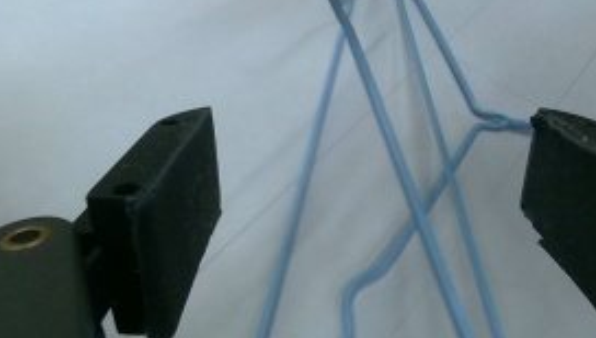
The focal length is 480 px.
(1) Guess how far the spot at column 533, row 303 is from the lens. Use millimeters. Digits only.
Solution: 231
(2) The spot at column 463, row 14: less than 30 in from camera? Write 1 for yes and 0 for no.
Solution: 1
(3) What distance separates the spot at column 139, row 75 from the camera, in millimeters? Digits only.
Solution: 315
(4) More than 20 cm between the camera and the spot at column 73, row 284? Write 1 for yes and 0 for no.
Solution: 0
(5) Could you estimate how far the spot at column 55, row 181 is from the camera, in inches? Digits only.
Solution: 10.5
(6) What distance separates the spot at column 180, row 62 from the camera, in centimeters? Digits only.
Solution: 32.4
